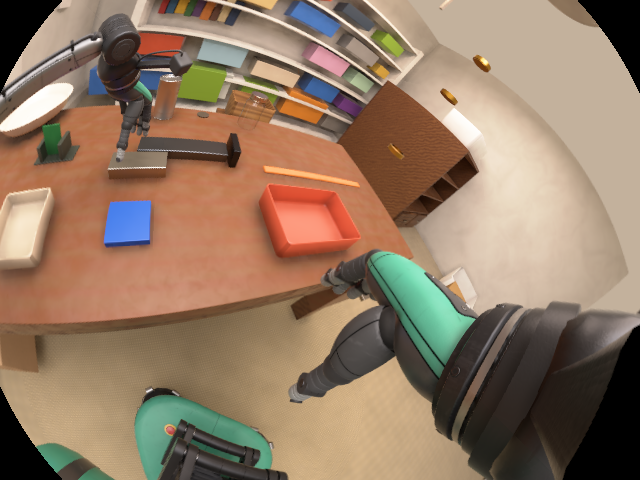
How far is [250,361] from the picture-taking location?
92.5cm

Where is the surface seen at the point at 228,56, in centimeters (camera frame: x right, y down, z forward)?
(-89.6, -179.7, 138.6)

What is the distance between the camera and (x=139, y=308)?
22.7cm

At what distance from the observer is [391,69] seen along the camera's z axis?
2255 mm

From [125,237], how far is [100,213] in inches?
3.81

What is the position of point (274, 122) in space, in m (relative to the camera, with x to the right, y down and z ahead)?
(-0.573, -1.480, 2.350)

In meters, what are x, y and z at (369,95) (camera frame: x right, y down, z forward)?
(0.744, -2.171, 2.616)

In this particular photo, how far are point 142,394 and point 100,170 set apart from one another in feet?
3.048

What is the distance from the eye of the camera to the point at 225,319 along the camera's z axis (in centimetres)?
98.2

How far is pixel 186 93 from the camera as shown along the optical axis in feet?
4.835

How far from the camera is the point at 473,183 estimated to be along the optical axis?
2329 mm

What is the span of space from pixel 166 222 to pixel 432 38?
14.350 feet

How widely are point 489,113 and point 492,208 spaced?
1389 mm

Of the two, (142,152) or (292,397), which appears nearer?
(292,397)

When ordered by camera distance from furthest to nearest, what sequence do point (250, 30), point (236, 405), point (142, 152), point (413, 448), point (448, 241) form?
point (448, 241)
point (250, 30)
point (413, 448)
point (236, 405)
point (142, 152)

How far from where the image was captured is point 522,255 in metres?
1.848

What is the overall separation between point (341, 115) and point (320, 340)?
2831mm

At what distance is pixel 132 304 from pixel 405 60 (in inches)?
139.17

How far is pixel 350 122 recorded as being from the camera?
2779 millimetres

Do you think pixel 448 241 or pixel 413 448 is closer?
pixel 413 448

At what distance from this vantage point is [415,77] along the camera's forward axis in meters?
2.674

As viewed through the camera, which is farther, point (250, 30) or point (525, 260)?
point (525, 260)

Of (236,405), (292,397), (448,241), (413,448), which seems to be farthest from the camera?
(448,241)
